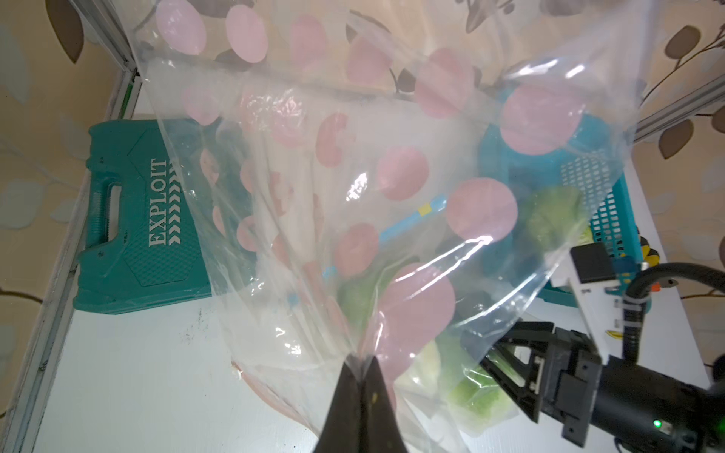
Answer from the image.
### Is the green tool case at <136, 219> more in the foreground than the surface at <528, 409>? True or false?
False.

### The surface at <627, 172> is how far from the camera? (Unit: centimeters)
~63.3cm.

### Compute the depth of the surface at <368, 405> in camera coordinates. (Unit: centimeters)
~6.9cm.

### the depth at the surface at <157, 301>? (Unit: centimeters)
~31.6cm.

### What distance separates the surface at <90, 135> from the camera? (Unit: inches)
~14.2in.

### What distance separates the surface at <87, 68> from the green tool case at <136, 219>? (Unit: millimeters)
~222mm.

